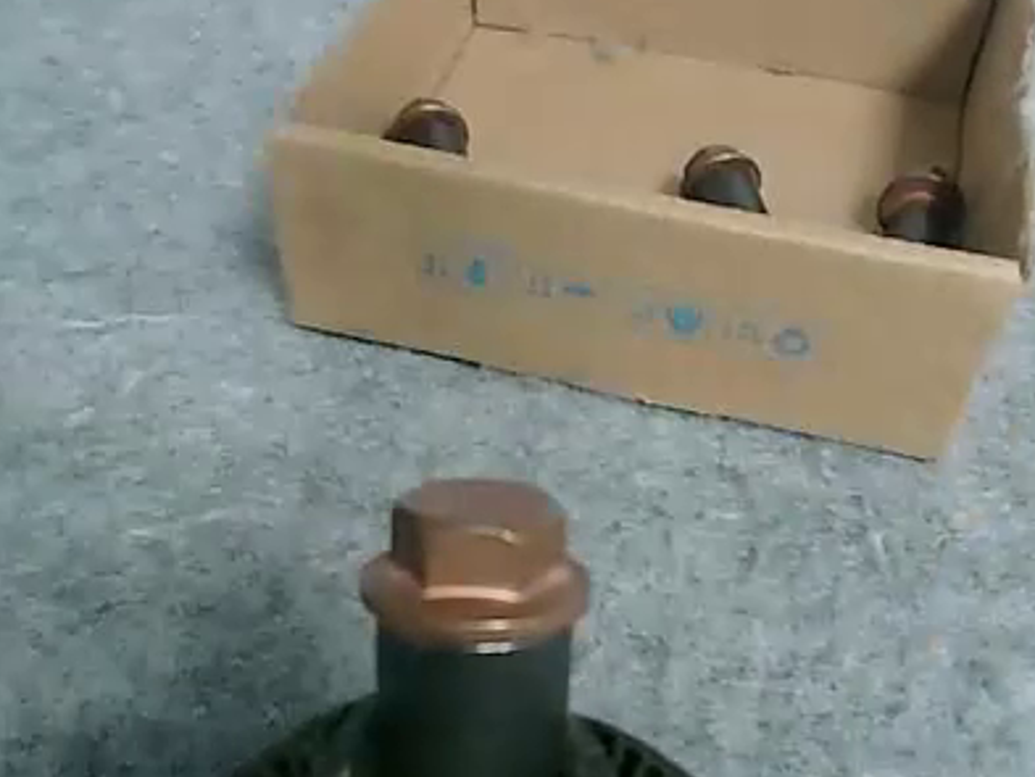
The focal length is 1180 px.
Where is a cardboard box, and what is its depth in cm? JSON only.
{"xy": [614, 22], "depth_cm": 35.8}
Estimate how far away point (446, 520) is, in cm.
10.5
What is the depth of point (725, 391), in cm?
25.5
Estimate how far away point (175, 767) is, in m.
0.203
